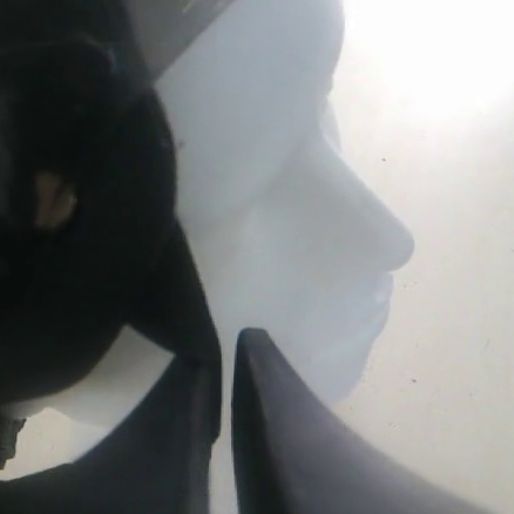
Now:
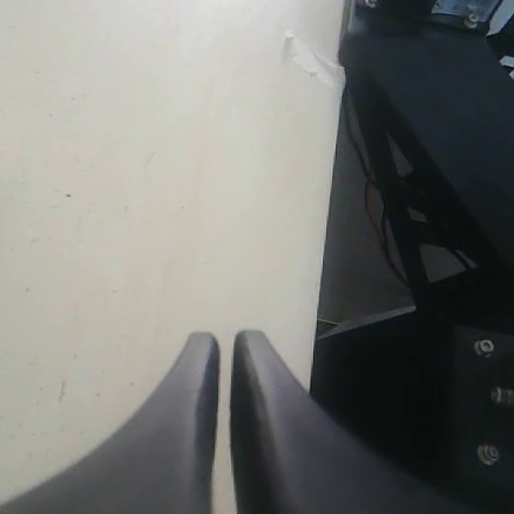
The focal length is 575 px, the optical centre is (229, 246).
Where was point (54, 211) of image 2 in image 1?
[403, 396]
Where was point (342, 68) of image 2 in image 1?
out of view
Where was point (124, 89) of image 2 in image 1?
[452, 276]
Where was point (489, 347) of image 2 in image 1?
out of view
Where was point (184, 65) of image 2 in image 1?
[508, 249]
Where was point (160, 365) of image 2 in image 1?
out of view
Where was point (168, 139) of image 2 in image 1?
[503, 324]
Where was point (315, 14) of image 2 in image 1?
out of view
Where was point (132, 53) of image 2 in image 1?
[454, 240]
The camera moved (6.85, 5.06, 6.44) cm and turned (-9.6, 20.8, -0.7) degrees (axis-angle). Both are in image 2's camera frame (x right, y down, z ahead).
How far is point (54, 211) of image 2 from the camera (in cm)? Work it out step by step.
Match in image 1: (403, 396)
Lens distortion: small
Without the rotation = (403, 396) rotated by (9.6, -20.8, 0.7) degrees = (186, 292)
Parallax in x = 186 - 54 = 132 px
Pixels from centre = 186 - 229 = -43 px
Depth = (focal length * move right - pixels from centre * move ahead) / parallax = (575 * 6.85 - (-43) * 6.44) / 132 = (3938.75 - (-276.92)) / 132 = 4215.67 / 132 = 31.9 cm
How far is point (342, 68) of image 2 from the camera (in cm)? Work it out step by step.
Match in image 1: out of view, so can't triangulate
Depth by eye ≈ 40.0 cm
